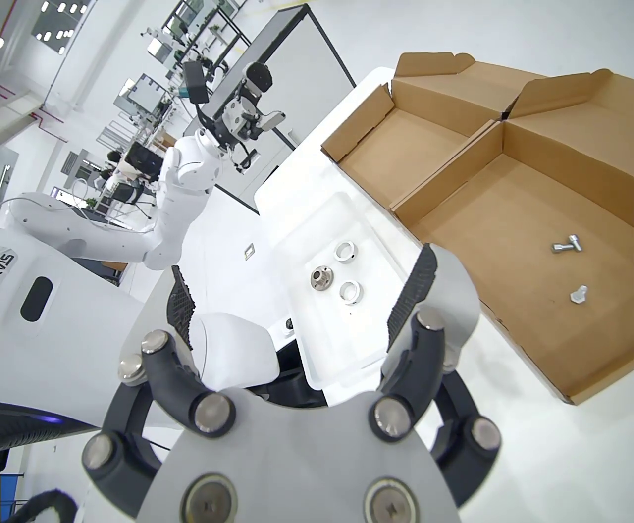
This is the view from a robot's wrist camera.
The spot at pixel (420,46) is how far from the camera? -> 168.8 cm
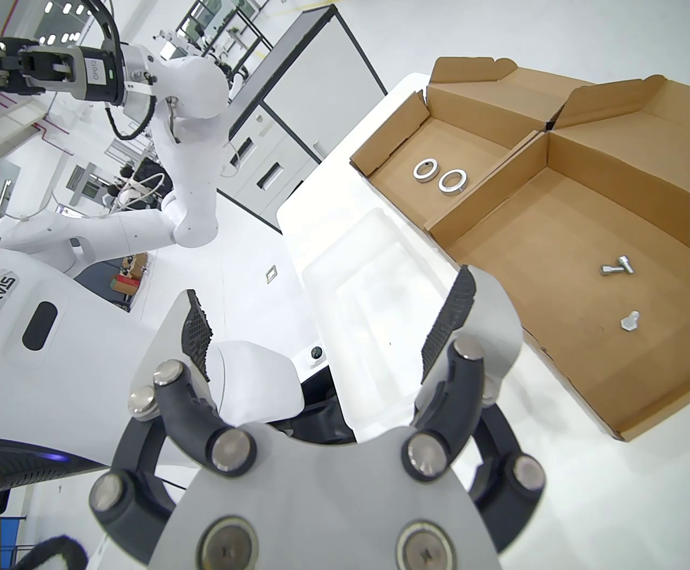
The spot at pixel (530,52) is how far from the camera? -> 130.4 cm
